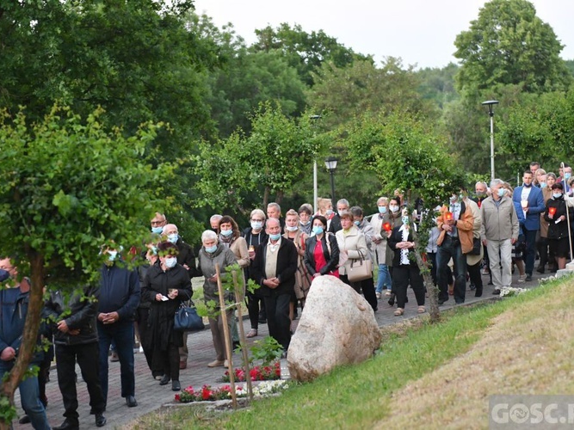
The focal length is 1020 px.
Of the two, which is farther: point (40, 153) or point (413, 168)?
point (413, 168)

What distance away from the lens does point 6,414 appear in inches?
355

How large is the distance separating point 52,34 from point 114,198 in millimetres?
16123

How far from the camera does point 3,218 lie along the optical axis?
8.49 meters

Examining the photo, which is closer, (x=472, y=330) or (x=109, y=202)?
(x=109, y=202)

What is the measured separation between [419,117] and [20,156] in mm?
47030

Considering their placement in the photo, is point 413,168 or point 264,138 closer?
point 413,168

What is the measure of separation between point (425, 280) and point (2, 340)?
8299 mm

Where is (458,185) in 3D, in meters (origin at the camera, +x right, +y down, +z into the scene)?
(2.95, -0.51, 17.68)

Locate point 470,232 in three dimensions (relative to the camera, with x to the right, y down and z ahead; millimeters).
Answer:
(3498, 337, 19591)

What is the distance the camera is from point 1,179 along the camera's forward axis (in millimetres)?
8378

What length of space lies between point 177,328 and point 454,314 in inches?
216

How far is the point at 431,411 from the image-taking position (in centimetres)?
871

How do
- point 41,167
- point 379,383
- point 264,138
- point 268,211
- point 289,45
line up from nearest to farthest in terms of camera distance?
point 41,167 → point 379,383 → point 268,211 → point 264,138 → point 289,45

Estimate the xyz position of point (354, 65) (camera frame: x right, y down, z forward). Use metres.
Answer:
(4.17, -9.28, 63.74)

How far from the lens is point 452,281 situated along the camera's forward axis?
2104 cm

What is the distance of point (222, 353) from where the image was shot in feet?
50.5

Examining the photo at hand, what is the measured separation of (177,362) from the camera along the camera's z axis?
13788mm

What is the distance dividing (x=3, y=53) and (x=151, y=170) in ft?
53.2

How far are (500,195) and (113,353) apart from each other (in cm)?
804

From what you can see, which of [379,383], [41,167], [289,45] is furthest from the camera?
[289,45]

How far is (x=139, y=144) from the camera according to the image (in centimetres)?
867

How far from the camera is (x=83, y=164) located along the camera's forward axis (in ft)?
27.6
